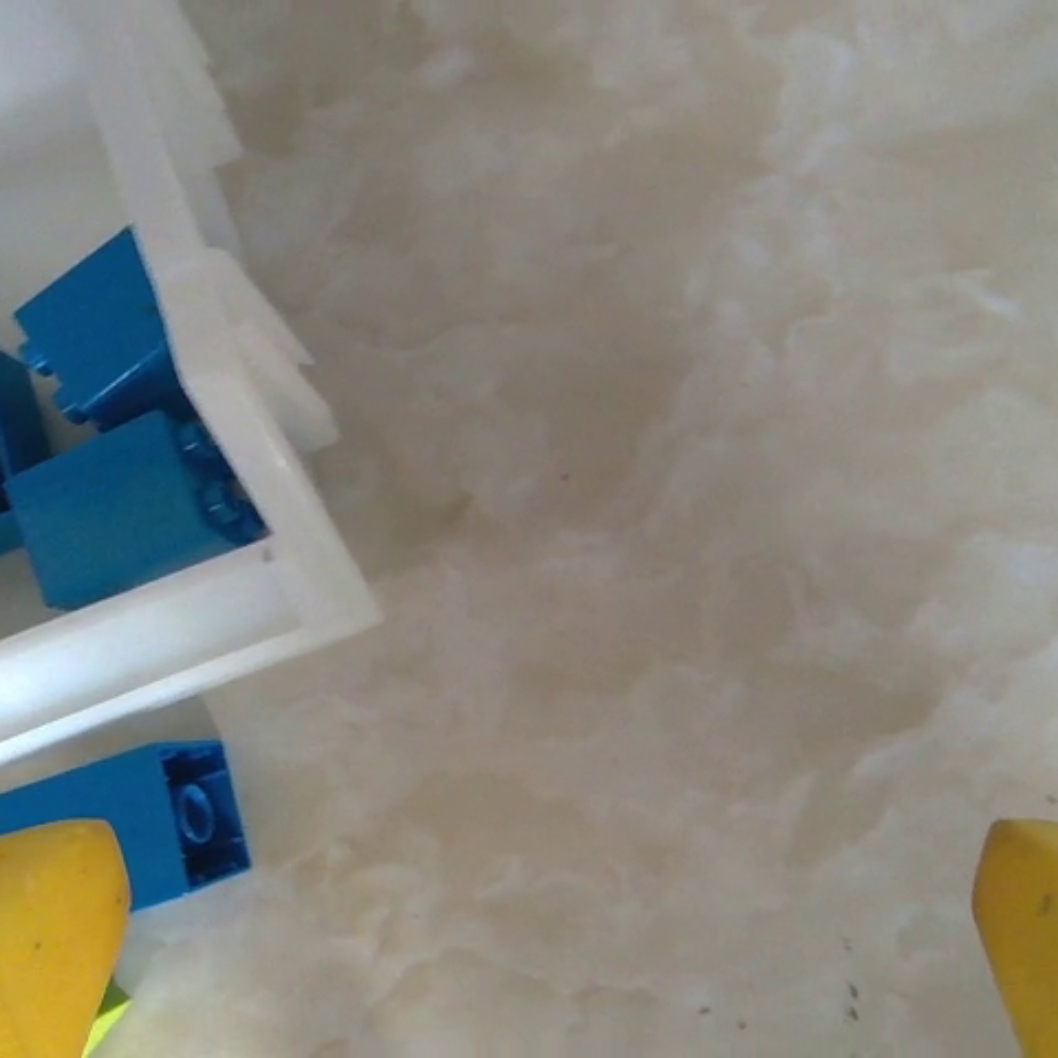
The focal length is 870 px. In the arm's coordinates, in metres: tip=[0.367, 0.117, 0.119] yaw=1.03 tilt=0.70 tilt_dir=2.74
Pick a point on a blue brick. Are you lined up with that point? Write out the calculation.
Blue brick: pixel (162, 794)
Going straight down, the gripper lands at: (603, 803)
Error right in the picture ≈ -0.089 m
Error up in the picture ≈ 0.004 m
Picture right, in the arm's axes = (cos(yaw), sin(yaw)) = (cos(1.03), sin(1.03)) = (0.515, 0.857)
Picture up, in the arm's axes = (-sin(yaw), cos(yaw)) = (-0.857, 0.515)
Move = error right × picture right + error up × picture up = -0.089 × (0.515, 0.857) + 0.004 × (-0.857, 0.515) = (-0.049, -0.074) m
Target = tip + move = (0.367, 0.117) + (-0.049, -0.074) = (0.318, 0.043) m
Distance to move = √((-0.049)² + (-0.074)²) = 0.089 m
Lined up (within 0.02 m)? 0.089 ≥ 0.02, so no
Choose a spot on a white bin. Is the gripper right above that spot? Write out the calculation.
White bin: pixel (14, 131)
Going straight down, the gripper lands at: (603, 803)
Error right in the picture ≈ -0.158 m
Error up in the picture ≈ 0.179 m
Picture right, in the arm's axes = (cos(yaw), sin(yaw)) = (cos(1.03), sin(1.03)) = (0.515, 0.857)
Picture up, in the arm's axes = (-sin(yaw), cos(yaw)) = (-0.857, 0.515)
Move = error right × picture right + error up × picture up = -0.158 × (0.515, 0.857) + 0.179 × (-0.857, 0.515) = (-0.235, -0.043) m
Target = tip + move = (0.367, 0.117) + (-0.235, -0.043) = (0.132, 0.074) m
Distance to move = √((-0.235)² + (-0.043)²) = 0.239 m
Lined up (within 0.02 m)? 0.239 ≥ 0.02, so no
